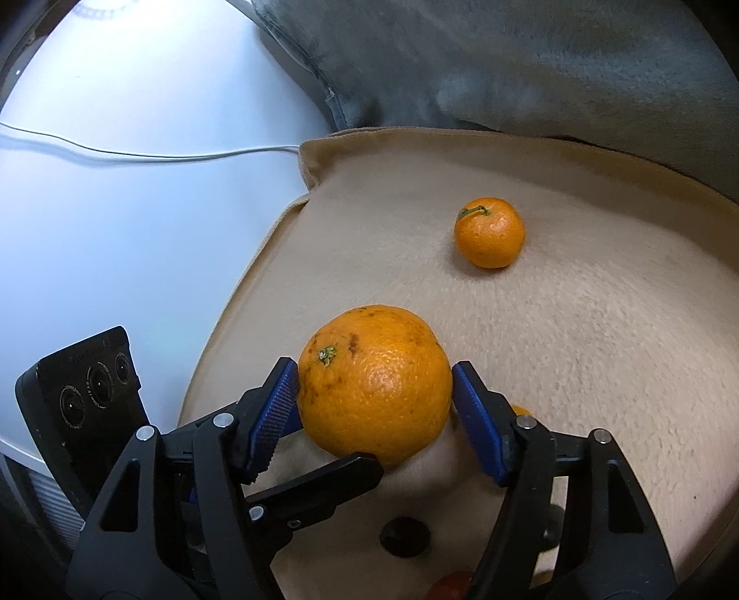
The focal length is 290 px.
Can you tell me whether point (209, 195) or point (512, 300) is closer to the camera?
Point (512, 300)

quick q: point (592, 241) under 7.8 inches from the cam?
Yes

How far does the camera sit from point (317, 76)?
Roughly 8.1 inches

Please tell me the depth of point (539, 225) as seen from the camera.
Roughly 5.2 inches

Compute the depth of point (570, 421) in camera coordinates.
Roughly 3.5 inches

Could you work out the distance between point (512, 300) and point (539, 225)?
Roughly 1.8 inches

